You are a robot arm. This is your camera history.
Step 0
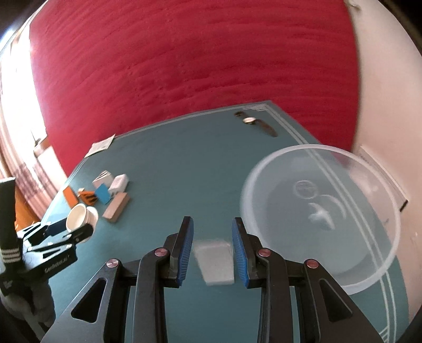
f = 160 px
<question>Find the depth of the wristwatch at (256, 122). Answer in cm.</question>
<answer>39.7</answer>
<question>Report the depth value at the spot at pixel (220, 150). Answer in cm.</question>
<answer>33.1</answer>
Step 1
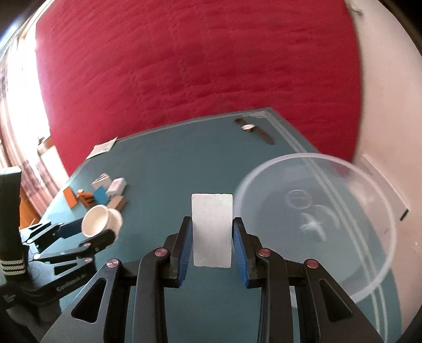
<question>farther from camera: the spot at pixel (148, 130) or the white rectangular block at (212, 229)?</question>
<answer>spot at pixel (148, 130)</answer>
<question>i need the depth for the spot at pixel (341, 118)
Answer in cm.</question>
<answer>51.5</answer>
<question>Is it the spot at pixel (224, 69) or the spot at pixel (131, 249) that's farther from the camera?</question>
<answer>spot at pixel (224, 69)</answer>
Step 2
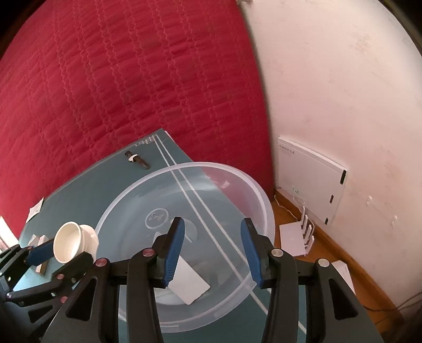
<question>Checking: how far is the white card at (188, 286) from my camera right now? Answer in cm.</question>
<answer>12.5</answer>
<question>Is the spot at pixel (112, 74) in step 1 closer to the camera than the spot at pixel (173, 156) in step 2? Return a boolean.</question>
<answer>false</answer>
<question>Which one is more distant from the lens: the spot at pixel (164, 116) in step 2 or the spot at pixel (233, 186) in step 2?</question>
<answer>spot at pixel (164, 116) in step 2</answer>
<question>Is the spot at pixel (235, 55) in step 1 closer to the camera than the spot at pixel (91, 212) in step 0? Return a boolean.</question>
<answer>false</answer>
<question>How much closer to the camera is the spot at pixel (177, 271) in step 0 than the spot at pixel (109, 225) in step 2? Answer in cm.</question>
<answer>12.7</answer>
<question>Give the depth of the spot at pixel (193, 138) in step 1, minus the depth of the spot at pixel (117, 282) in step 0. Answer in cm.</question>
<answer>38.0</answer>
